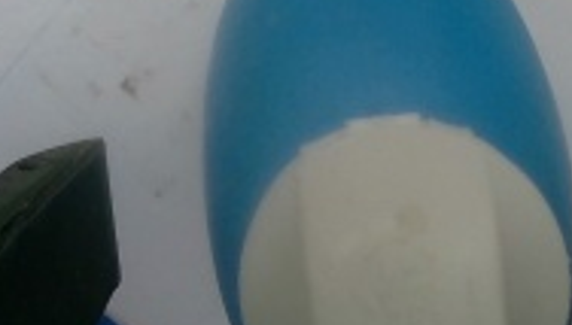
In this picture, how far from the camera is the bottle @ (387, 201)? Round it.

about 6 cm

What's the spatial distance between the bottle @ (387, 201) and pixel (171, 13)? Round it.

about 21 cm

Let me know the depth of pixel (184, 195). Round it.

about 26 cm

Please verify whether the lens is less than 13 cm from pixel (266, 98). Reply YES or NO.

YES

